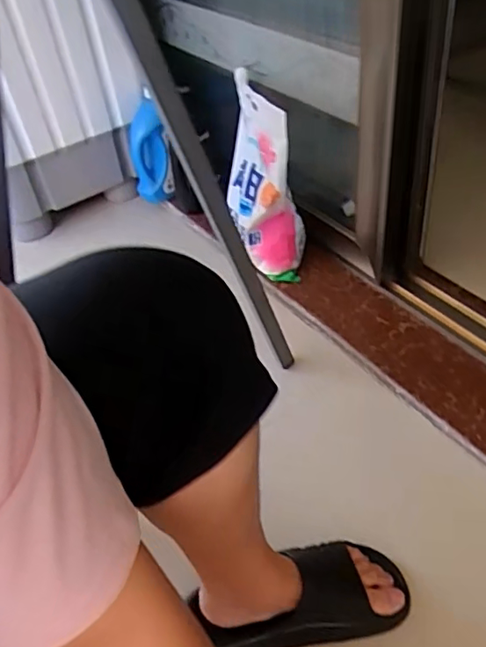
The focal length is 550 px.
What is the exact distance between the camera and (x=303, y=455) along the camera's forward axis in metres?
0.814

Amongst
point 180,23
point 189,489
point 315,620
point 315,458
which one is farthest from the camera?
point 180,23

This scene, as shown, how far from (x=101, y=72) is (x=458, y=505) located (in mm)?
1077

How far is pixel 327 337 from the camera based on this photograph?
3.119ft

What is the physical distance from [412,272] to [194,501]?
2.421 feet

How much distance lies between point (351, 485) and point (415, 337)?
27.6 centimetres

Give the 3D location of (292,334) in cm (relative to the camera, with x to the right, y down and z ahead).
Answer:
(9.0, 2.1, 99.9)

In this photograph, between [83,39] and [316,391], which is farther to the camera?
[83,39]

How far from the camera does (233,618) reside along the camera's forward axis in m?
0.591

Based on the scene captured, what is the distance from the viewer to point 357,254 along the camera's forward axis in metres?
1.046

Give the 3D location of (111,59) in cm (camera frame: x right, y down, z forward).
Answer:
(-26.9, -54.1, 116.4)

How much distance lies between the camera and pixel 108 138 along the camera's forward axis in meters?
1.284

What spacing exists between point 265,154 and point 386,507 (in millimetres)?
583

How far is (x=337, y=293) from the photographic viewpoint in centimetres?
100.6

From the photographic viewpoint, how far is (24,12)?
1107 millimetres

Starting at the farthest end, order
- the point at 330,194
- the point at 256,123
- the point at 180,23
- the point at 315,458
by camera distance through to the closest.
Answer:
the point at 180,23 → the point at 330,194 → the point at 256,123 → the point at 315,458

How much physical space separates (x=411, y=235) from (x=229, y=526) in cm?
71.5

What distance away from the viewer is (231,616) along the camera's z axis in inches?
23.20

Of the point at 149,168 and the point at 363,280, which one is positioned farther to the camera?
the point at 149,168

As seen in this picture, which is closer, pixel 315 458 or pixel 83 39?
pixel 315 458

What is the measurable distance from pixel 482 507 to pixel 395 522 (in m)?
0.115

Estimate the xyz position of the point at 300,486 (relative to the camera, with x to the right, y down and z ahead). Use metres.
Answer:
(0.084, 0.237, 0.793)

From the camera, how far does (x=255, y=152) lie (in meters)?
0.981
